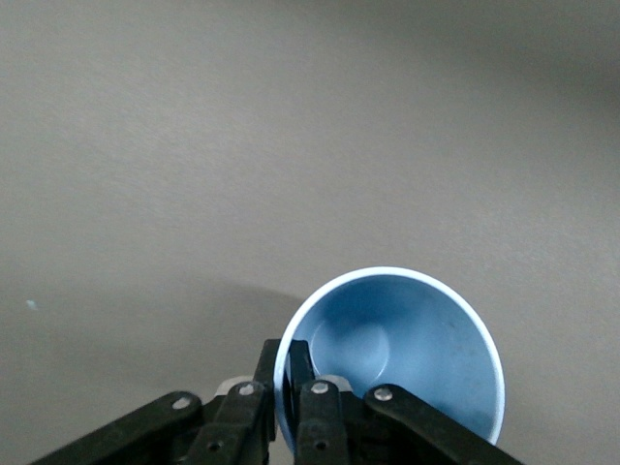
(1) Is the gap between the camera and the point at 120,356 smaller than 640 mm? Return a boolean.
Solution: true
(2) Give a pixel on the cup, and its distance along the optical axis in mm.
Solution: 407,350, 194 mm
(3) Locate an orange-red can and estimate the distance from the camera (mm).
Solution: I can't find the orange-red can in this picture.
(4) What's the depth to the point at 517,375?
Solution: The depth is 270 mm.
